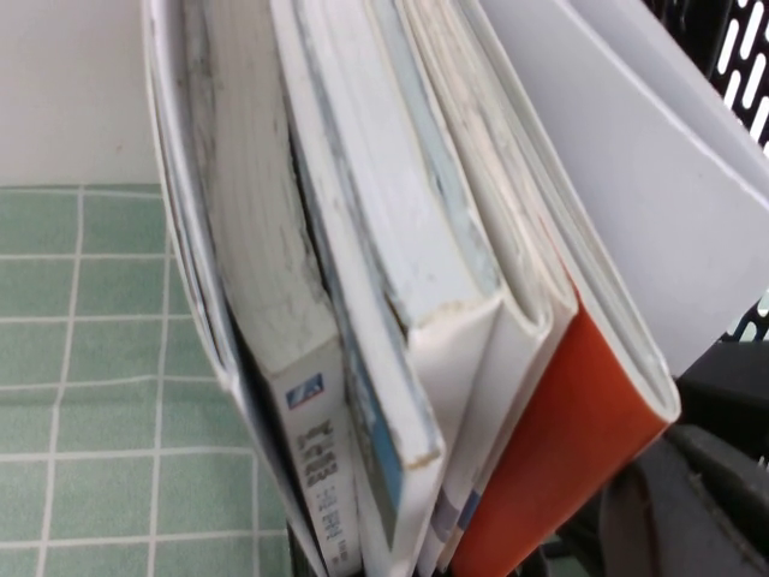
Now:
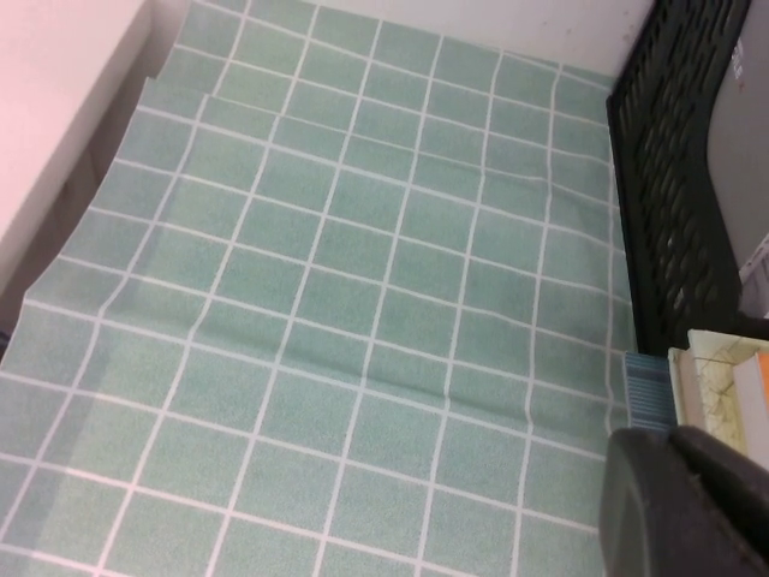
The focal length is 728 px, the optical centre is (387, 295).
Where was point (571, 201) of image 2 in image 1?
[194, 397]
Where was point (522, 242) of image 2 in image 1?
[123, 491]
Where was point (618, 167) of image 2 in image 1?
hidden
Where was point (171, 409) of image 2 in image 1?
out of view
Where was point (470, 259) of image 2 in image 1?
[48, 546]
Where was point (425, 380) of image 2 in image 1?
out of view
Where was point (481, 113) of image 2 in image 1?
[63, 290]
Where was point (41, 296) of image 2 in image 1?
out of view
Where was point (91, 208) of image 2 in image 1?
out of view
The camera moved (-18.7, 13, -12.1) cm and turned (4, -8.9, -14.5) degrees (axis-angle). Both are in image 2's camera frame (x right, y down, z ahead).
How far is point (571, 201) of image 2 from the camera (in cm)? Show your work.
In image 1: (194, 397)
Lens distortion: small
Corrected for the turn = (194, 397) rotated by (-4, 8.9, 14.5) degrees = (284, 408)
Shift in x = 284 - 571 = -287 px
Pixels from centre = 284 - 387 = -103 px
Depth = (focal length · move right - pixels from centre · move ahead) / shift = (728 · (-18.7) - (-103) · (-12.1)) / (-287) = (-13613.6 - 1246.3) / (-287) = -14859.9 / (-287) = 51.8 cm
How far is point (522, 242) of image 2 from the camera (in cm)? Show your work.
In image 1: (123, 491)
Lens distortion: small
Corrected for the turn = (123, 491) rotated by (-4, 8.9, 14.5) degrees = (196, 478)
Shift in x = 196 - 522 = -326 px
Pixels from centre = 196 - 387 = -191 px
Depth = (focal length · move right - pixels from centre · move ahead) / shift = (728 · (-18.7) - (-191) · (-12.1)) / (-326) = (-13613.6 - 2311.1) / (-326) = -15924.7 / (-326) = 48.8 cm
